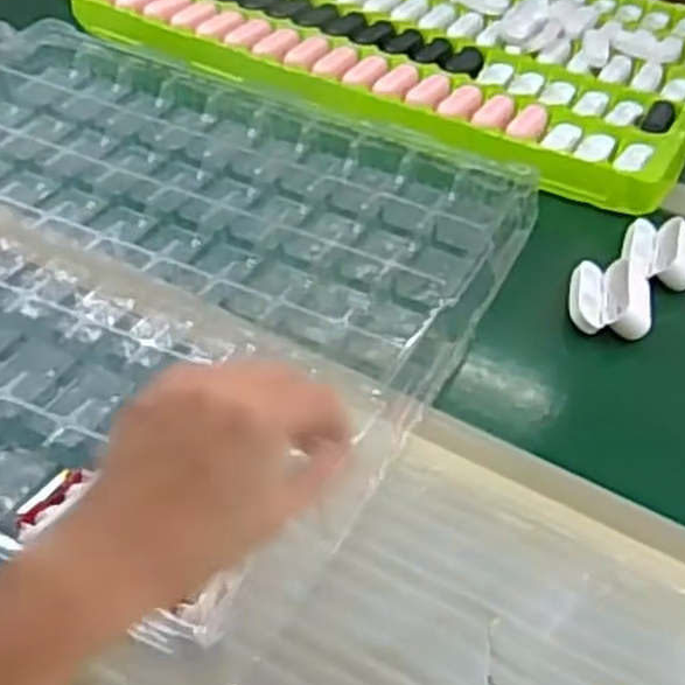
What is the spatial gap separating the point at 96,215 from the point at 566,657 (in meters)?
0.436

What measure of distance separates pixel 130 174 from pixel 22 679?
45.1 centimetres

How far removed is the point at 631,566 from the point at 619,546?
0.043ft

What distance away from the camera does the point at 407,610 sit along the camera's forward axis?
44.1cm

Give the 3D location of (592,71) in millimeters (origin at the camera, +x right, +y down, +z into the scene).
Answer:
(236, -255, 856)

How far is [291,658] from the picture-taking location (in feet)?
1.373

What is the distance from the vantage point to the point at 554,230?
74.6cm

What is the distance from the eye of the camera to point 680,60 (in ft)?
2.905

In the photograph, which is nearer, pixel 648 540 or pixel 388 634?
pixel 388 634

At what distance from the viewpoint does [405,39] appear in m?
0.881

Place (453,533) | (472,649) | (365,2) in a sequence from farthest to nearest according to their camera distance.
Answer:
(365,2) > (453,533) > (472,649)

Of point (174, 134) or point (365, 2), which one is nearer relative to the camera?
point (174, 134)

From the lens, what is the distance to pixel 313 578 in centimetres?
44.9

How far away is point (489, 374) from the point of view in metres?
0.628

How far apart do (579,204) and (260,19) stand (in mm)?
366

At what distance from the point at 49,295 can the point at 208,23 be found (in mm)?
399

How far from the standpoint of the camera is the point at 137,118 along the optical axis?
2.446 ft

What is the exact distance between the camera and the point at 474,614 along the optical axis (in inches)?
17.30

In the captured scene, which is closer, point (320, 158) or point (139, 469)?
point (139, 469)

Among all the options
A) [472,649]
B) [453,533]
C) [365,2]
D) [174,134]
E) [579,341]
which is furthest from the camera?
[365,2]

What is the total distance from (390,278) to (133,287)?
168mm

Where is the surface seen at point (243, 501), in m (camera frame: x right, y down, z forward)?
(-0.036, 0.058, 0.334)

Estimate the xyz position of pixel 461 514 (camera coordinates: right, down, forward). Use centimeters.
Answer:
(6.4, 9.2, 48.6)
